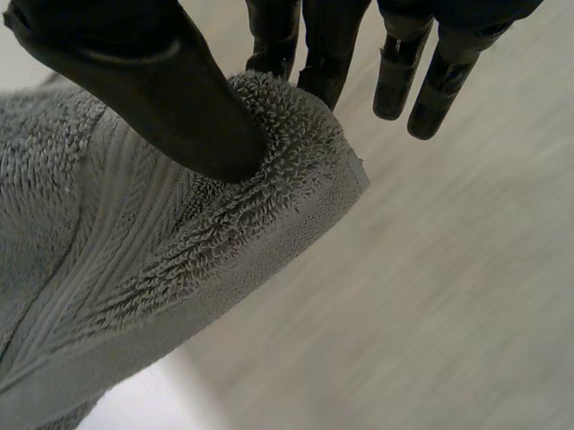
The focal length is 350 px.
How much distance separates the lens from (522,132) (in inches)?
19.22

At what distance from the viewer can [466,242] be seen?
0.485m

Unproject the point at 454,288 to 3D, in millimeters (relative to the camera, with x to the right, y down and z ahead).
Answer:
(232, 105, 479)

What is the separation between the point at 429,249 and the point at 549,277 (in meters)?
0.146

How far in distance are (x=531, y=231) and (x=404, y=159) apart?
0.193 meters

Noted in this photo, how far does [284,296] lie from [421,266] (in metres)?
0.209

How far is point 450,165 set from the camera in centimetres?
51.1

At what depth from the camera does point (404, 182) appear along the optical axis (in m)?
0.528

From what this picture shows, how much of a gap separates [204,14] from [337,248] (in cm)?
55.9

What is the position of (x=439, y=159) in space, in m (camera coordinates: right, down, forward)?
(0.228, -0.078, 0.518)

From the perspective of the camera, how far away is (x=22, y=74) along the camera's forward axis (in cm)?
77.4

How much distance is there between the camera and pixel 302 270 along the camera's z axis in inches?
21.80

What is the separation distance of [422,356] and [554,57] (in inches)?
17.97

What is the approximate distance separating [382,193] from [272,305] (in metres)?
0.243

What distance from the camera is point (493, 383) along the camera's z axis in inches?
17.49

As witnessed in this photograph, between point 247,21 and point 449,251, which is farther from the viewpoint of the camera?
point 247,21

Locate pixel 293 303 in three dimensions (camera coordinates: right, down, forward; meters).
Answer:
(0.015, 0.142, 0.549)

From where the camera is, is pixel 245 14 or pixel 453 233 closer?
pixel 453 233

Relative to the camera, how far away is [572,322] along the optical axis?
43.0 centimetres

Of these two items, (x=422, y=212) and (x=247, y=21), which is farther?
(x=247, y=21)

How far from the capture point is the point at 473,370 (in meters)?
0.454
